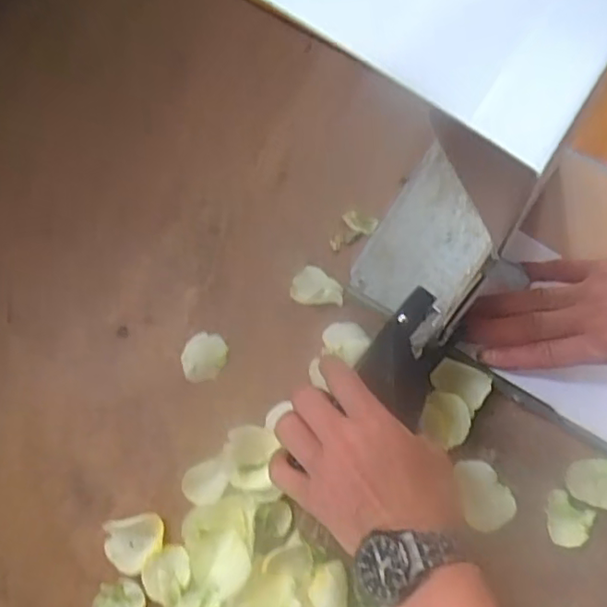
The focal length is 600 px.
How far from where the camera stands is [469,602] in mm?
323

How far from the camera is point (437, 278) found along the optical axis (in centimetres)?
48.4

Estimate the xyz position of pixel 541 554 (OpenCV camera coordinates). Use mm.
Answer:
(175, 184, 442)

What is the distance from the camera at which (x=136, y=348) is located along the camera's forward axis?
19.31 inches

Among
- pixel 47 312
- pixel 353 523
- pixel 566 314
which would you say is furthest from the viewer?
pixel 47 312

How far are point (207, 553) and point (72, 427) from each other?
0.146 m

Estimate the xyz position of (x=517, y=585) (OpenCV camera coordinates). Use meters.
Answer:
(0.156, 0.205, 0.438)

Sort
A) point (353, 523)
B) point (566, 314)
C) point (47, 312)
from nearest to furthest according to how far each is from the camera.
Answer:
point (353, 523)
point (566, 314)
point (47, 312)

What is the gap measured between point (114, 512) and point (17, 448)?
0.306 feet

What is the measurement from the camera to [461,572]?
0.335 meters

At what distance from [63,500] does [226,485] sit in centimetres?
13.1

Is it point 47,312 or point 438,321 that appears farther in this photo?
point 47,312

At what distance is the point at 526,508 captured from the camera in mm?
458

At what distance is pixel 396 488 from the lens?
1.198ft

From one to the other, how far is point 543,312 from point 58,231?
0.404 m

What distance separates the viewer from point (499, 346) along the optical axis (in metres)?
0.454

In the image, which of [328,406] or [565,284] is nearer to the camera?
[328,406]

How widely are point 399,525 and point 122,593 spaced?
0.708 ft

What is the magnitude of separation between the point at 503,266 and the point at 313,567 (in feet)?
0.851

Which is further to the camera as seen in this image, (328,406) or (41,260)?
(41,260)

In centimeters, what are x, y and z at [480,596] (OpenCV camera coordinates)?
(9.5, 15.8, 32.5)

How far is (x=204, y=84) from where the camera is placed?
1.742ft

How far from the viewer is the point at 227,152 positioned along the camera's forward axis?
0.552 meters
